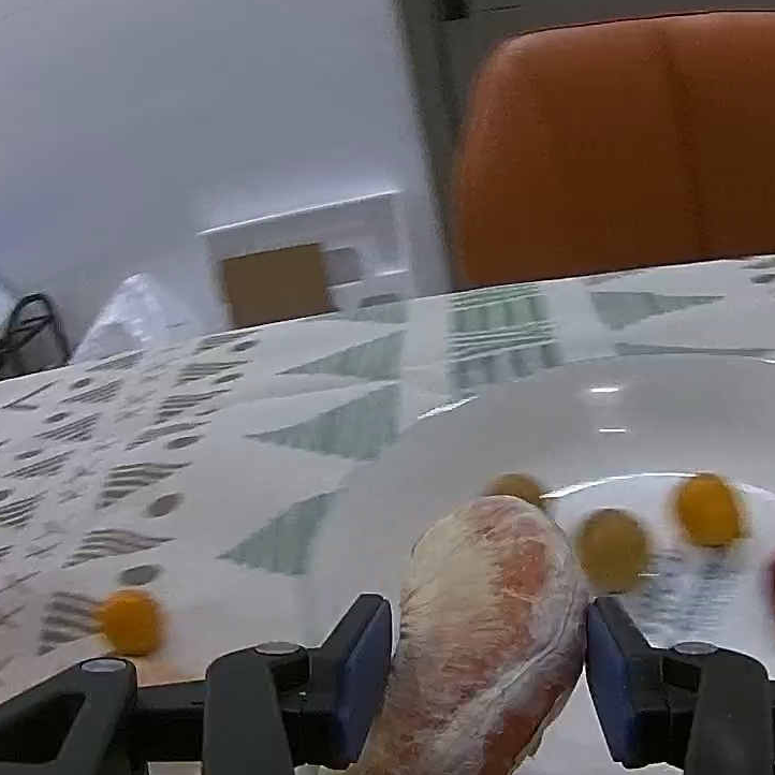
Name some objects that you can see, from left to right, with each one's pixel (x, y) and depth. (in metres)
white plastic bag: [141, 315], 1.577 m
brown round fruit: [523, 486], 0.274 m
brown round fruit: [613, 550], 0.244 m

